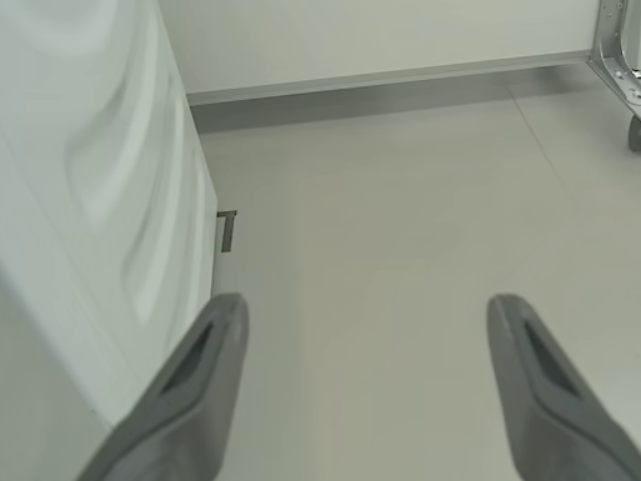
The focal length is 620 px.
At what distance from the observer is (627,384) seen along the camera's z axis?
1.857 ft

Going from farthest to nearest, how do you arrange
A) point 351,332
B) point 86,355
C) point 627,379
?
point 351,332 > point 627,379 > point 86,355

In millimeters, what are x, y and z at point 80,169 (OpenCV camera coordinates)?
(-150, -44, 390)

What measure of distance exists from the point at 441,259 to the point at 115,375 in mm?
453

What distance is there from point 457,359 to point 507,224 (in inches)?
9.06

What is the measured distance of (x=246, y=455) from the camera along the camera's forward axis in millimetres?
555

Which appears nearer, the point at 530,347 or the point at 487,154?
the point at 530,347

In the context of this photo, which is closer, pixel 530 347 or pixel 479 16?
pixel 530 347

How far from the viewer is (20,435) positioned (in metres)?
0.361

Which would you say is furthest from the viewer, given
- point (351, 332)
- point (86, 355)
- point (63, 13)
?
point (351, 332)

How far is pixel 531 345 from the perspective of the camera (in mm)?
100

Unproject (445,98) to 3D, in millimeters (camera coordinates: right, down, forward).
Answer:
(204, -237, 1035)

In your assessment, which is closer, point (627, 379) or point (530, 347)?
point (530, 347)

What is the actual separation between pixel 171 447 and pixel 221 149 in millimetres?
942

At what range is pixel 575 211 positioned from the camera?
2.535ft

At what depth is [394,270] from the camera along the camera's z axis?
0.729 meters

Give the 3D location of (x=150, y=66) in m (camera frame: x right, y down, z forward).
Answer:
(-0.167, -0.168, 0.618)

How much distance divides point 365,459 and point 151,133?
13.94 inches

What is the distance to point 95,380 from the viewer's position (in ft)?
1.146

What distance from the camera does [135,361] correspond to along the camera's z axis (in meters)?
0.416

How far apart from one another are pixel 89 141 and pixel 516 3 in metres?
0.685

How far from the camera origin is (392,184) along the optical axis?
2.838 feet
